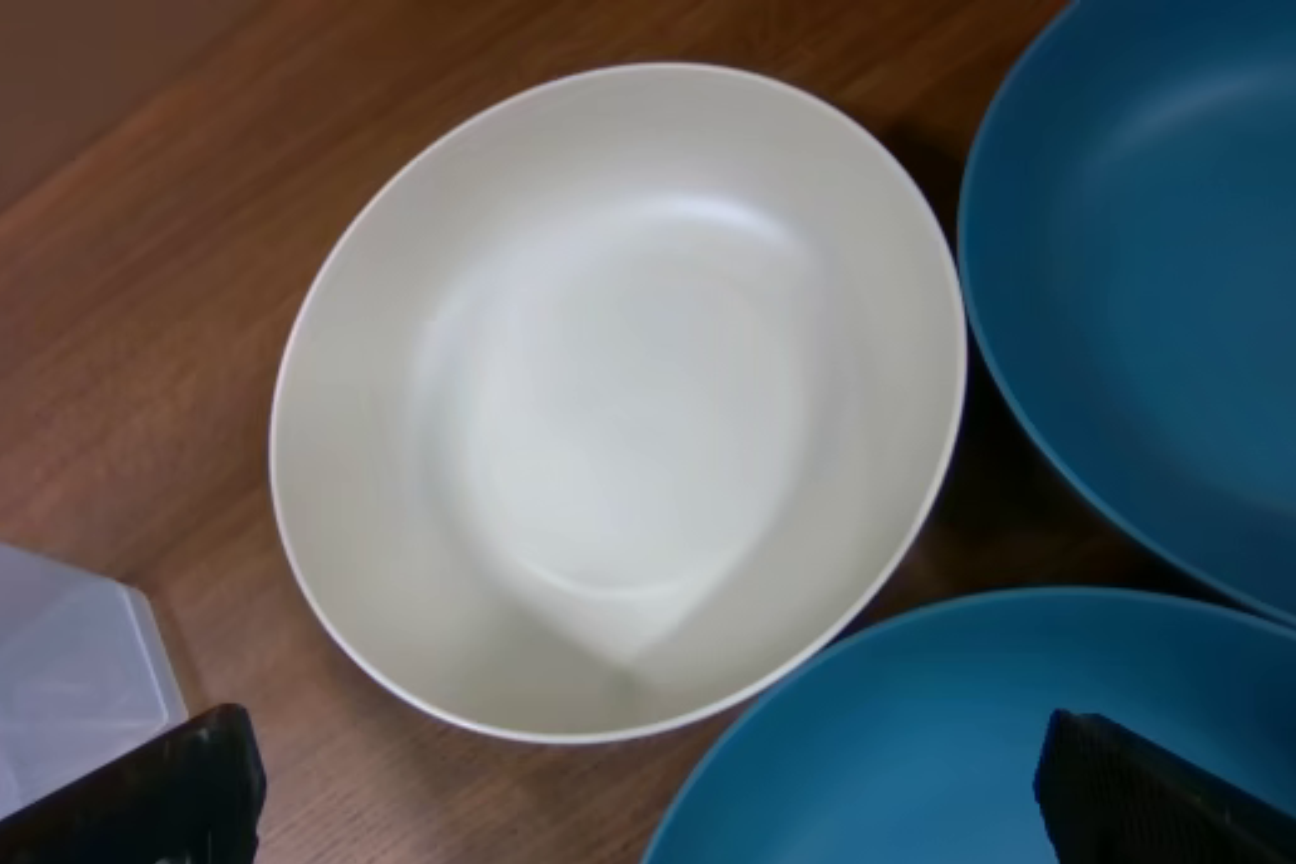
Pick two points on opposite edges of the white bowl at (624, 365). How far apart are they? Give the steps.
Actual span ~ 20.0 cm
Edge pixels: (358, 662), (877, 143)
Span in the image = sqrt((877 - 358)**2 + (662 - 143)**2) = 734 px
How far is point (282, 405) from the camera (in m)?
0.251
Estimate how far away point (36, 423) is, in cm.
34.4
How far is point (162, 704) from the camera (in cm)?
26.9
